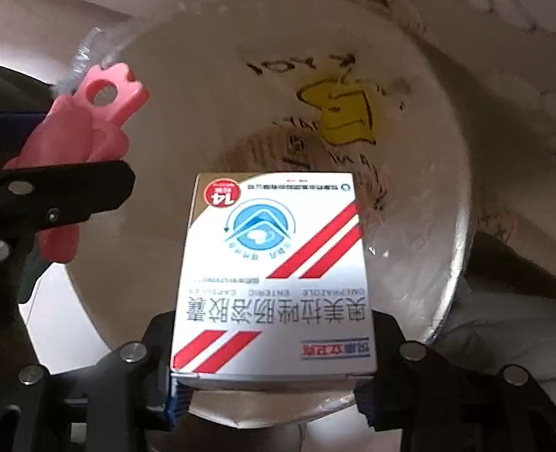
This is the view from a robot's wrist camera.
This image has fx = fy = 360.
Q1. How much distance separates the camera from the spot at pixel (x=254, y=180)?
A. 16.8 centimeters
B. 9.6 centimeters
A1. B

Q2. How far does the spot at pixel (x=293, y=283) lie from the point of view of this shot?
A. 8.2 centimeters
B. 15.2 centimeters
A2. A

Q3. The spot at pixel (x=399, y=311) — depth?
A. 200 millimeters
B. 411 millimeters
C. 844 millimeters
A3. A

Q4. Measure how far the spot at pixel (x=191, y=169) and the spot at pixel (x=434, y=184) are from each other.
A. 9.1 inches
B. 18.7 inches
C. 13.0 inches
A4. A

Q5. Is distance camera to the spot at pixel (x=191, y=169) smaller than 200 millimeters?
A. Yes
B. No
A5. B

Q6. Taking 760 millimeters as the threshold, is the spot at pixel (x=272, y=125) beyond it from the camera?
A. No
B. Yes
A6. A

